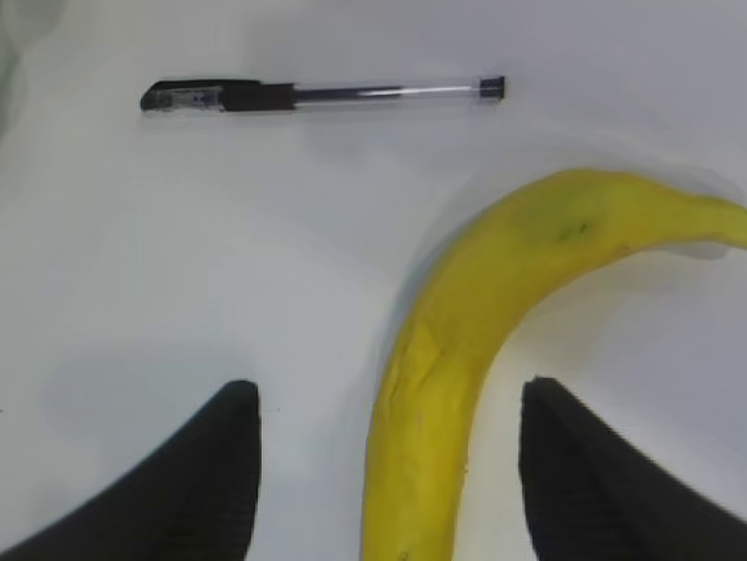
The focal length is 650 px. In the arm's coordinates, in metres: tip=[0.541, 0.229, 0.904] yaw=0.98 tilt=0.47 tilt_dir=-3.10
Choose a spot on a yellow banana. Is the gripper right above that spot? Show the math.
Yellow banana: pixel (481, 318)
Where the gripper would land: (467, 356)
Error right in the picture ≈ 0.005 m
Error up in the picture ≈ 0.012 m
Picture right, in the arm's axes = (cos(yaw), sin(yaw)) = (cos(0.98), sin(0.98)) = (0.557, 0.830)
Picture up, in the arm's axes = (-sin(yaw), cos(yaw)) = (-0.830, 0.557)
Move = error right × picture right + error up × picture up = 0.005 × (0.557, 0.830) + 0.012 × (-0.830, 0.557) = (-0.007, 0.011) m
New position = tip + move = (0.541, 0.229) + (-0.007, 0.011) = (0.534, 0.240) m
Length of the move = √((-0.007)² + 0.011²) = 0.013 m
Lined up (within 0.02 m)? 0.013 < 0.02, so yes
